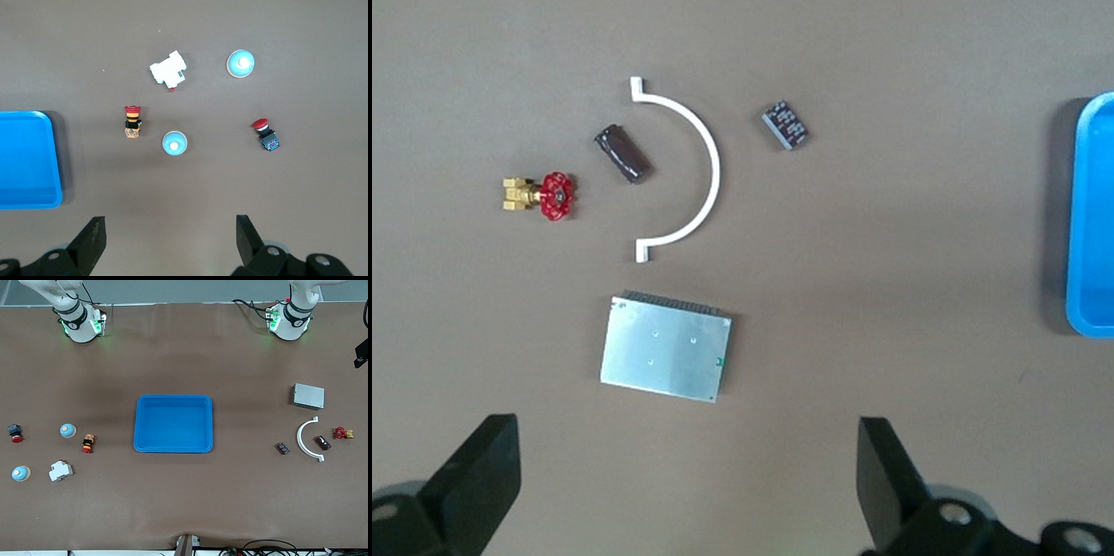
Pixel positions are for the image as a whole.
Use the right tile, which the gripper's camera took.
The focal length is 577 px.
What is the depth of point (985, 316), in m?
0.653
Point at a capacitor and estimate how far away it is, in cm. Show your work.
Position in the image: (621, 155)
Endpoints: (605, 129), (642, 177)
Size in pixels = sqrt((642 - 605)^2 + (177 - 129)^2) = 61 px
Physical size: about 6.4 cm
Distance from the camera = focal length * physical size / size in pixels = 577 * 6.4 / 61 = 60.5 cm
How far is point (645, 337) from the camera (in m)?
0.625
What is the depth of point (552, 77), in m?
0.623
